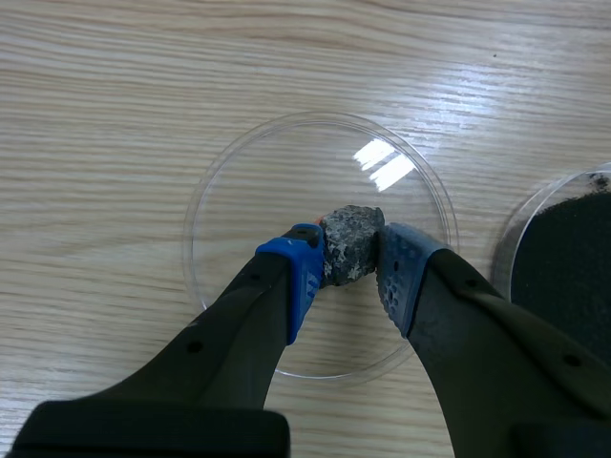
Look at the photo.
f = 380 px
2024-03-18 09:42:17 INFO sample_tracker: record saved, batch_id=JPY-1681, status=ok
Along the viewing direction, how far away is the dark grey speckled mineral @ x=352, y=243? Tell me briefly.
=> Roughly 13.9cm.
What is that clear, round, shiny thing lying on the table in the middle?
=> It looks like a shallow transparent dish or lid, perhaps a petri dish.
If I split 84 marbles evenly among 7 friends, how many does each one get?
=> Each friend gets 12 marbles.
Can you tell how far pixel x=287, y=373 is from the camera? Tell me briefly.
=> 12.9cm from the camera.
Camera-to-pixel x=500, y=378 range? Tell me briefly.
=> 8.1cm.
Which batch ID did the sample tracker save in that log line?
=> The batch ID saved was JPY-1681.
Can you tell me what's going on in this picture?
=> A gripper with blue-tipped fingers holds a rough grey lump over a clear round dish on a pale wooden table, with a container of dark material off to the right.
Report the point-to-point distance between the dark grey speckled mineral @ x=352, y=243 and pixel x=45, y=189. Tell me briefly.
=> Roughly 11.1cm.
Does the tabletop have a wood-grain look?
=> Yes, it does.
